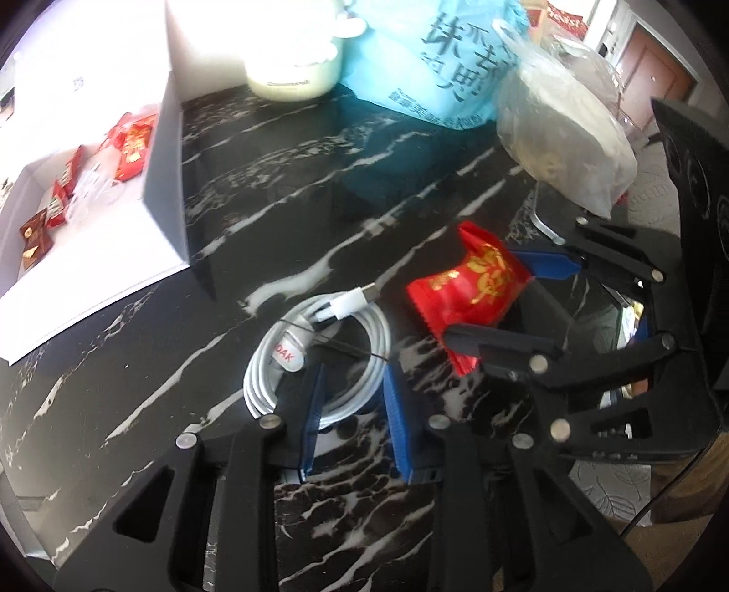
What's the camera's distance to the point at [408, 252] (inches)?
About 6.5 inches.
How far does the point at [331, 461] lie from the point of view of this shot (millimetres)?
About 112 millimetres.
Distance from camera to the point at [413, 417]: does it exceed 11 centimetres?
No.
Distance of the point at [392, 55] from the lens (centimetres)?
About 17.7 centimetres.
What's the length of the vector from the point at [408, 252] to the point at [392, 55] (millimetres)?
About 183 millimetres.
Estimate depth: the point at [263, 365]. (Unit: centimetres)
About 11.8 centimetres.
